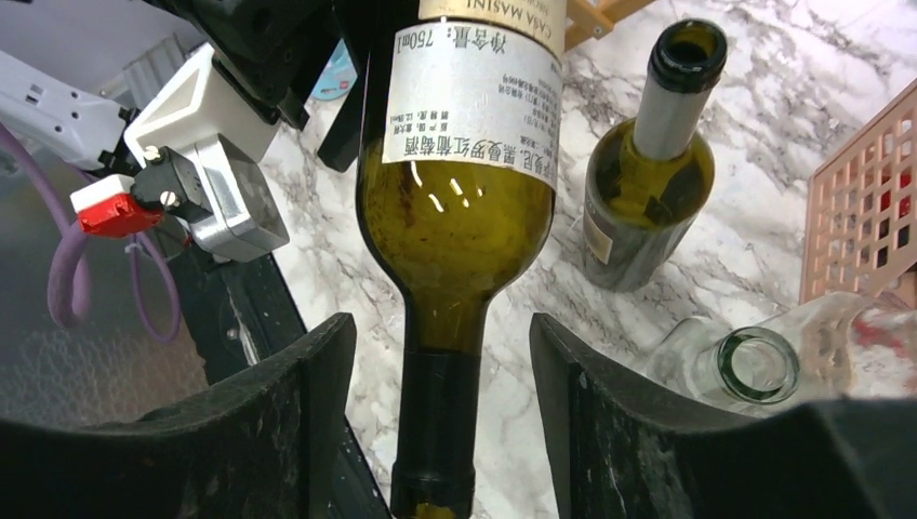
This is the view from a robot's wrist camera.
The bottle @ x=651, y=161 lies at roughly 9.8 inches from the camera.
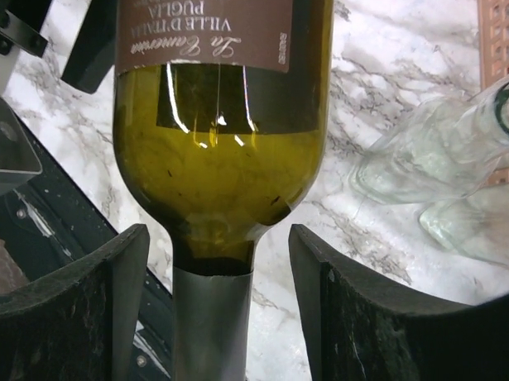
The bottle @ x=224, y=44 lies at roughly 3.6 inches from the camera.
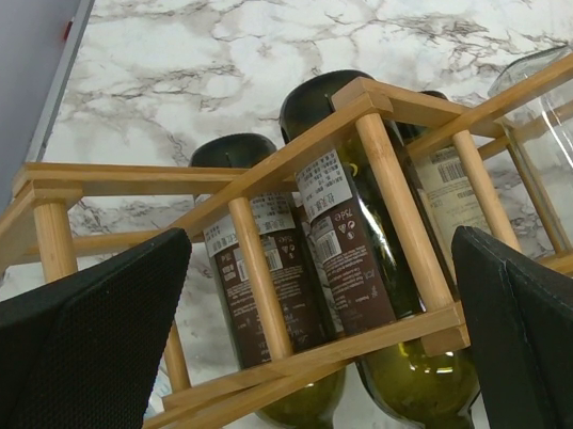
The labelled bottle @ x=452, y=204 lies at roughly 13.1 inches from the camera.
